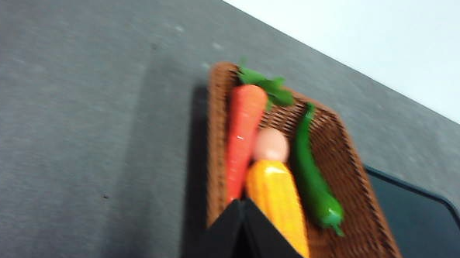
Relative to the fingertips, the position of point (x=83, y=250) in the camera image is lower.
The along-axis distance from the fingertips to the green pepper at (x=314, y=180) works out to 24 centimeters.
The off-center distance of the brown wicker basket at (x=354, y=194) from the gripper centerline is 12 centimeters to the right.
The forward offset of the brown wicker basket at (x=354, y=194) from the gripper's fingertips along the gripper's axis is 23 centimeters.
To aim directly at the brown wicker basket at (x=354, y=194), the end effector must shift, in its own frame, down.
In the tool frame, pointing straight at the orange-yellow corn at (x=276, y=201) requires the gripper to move down.
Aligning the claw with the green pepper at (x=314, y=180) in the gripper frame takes 8 centimeters to the right and 13 centimeters down.
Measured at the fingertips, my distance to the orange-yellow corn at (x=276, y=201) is 19 centimeters.
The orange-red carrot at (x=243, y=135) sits 24 centimeters from the gripper's fingertips.
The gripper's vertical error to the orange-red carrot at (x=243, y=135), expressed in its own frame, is 7 centimeters down.
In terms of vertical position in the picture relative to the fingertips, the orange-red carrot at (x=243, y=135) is further up.
